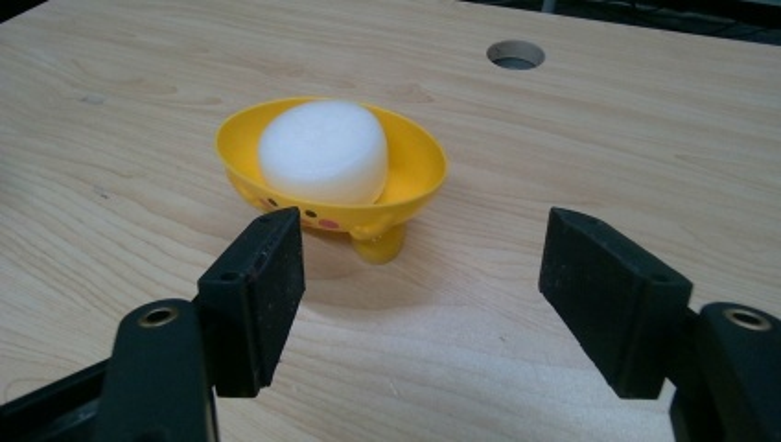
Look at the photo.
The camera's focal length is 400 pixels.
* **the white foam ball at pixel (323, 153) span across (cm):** 6.2
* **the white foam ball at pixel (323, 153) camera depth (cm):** 18.9
